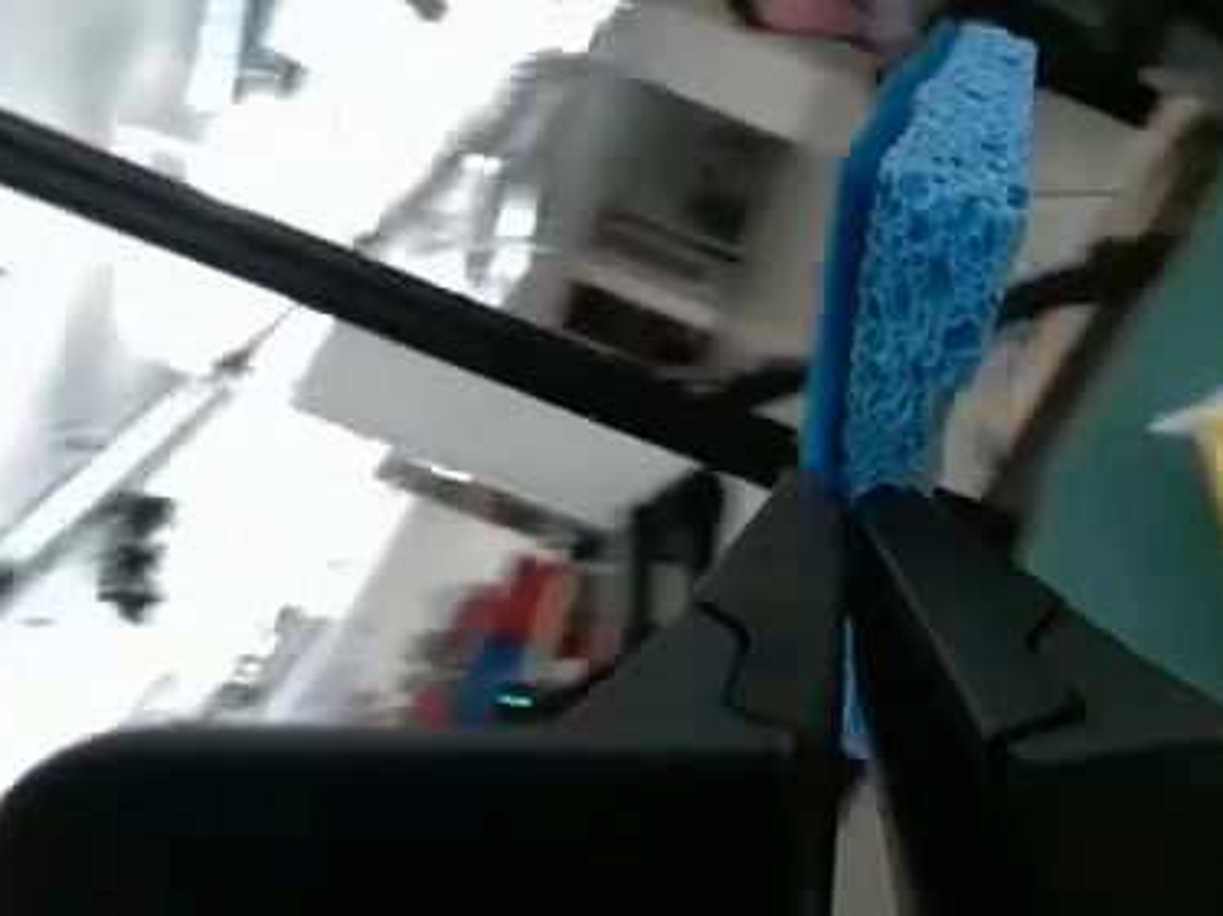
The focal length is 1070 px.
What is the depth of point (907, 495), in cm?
9.7
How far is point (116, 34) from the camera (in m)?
3.460
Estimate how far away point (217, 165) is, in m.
3.699
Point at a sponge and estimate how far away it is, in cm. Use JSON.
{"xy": [917, 230], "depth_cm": 9.3}
